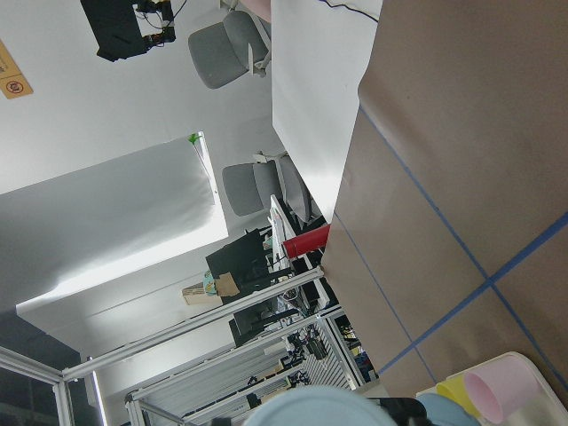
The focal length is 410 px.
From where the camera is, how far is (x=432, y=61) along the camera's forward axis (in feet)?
1.859

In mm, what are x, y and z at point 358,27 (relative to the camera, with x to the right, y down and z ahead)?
(162, -405, 901)

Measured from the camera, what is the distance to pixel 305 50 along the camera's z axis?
1203mm

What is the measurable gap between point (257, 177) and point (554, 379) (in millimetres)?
2734

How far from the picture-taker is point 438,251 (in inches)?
28.44

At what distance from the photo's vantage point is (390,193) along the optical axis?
2.670 feet

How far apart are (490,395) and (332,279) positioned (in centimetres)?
80.3

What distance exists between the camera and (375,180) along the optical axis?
85.2 cm

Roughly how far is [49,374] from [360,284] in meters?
0.945

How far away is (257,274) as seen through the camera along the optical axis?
7.762ft

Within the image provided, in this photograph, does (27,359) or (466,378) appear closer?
(466,378)

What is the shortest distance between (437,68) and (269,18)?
101.3 centimetres

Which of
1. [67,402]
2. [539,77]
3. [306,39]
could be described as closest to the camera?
[539,77]

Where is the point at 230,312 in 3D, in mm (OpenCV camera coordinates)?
(-185, 342, 1385)

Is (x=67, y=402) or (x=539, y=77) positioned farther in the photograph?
(x=67, y=402)

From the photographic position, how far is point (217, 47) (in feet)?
8.069

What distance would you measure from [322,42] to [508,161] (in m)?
0.724

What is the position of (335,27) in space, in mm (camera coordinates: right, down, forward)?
(122, -450, 1000)

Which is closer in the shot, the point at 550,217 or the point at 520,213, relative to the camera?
the point at 550,217

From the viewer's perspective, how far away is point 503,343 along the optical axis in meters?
0.640

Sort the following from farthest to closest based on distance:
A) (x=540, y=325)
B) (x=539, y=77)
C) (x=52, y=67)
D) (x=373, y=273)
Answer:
(x=52, y=67) > (x=373, y=273) > (x=540, y=325) > (x=539, y=77)

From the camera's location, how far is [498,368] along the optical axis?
587 millimetres

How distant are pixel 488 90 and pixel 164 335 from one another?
46.94 inches
